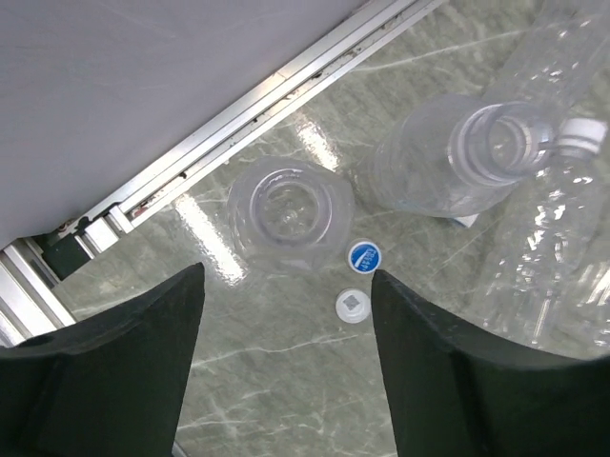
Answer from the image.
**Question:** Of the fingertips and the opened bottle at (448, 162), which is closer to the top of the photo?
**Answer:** The opened bottle at (448, 162) is nearer the top of the photo than the fingertips.

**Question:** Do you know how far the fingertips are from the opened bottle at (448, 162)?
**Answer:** Close to 7.8 cm.

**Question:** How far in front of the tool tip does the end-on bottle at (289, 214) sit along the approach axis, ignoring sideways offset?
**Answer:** Roughly 14.2 cm ahead of the tips.

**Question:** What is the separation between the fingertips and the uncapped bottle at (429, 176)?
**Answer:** 7.7 cm in a straight line.

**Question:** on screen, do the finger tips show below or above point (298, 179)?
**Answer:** In the image, the finger tips are below point (298, 179).

